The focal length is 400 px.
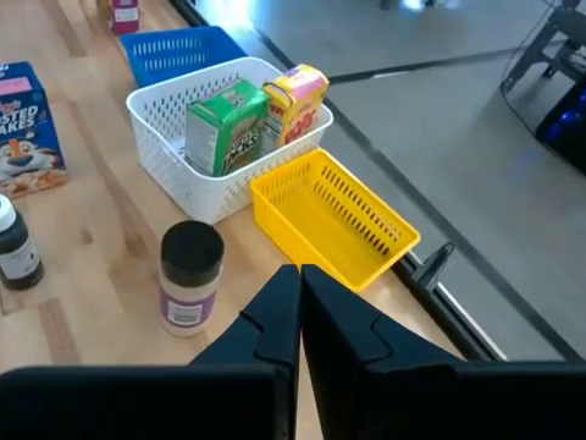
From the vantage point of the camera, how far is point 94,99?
19.73 inches

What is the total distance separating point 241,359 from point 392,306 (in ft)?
1.24

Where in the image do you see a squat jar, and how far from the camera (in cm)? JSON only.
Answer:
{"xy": [188, 275], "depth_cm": 26.5}

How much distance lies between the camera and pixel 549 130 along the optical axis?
7.504 ft

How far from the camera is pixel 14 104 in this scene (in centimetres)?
31.5

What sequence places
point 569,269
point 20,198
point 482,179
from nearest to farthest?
point 20,198
point 569,269
point 482,179

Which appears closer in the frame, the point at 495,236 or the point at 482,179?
the point at 495,236

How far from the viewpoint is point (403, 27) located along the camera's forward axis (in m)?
2.91

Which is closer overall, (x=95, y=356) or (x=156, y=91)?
(x=95, y=356)

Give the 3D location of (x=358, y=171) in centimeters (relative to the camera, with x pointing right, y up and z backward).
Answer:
(29.1, 21.6, -180.7)

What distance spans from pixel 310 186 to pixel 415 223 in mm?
1310

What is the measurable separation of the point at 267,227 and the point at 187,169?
108mm

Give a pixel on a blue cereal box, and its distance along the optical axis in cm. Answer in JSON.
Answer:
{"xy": [6, 128], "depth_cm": 32.7}

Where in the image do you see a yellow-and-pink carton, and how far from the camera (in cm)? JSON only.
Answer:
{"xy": [297, 99], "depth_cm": 38.6}

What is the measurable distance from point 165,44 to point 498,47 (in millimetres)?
3244

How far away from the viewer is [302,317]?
3.48 inches

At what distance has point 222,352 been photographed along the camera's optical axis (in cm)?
6.1

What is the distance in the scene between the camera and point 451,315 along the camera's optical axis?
1.348 ft

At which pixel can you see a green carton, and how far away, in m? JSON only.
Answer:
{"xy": [220, 135], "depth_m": 0.343}

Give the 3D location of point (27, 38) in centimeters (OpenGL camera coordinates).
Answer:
(-38.4, 26.2, -54.7)

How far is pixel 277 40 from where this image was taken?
2.38 metres
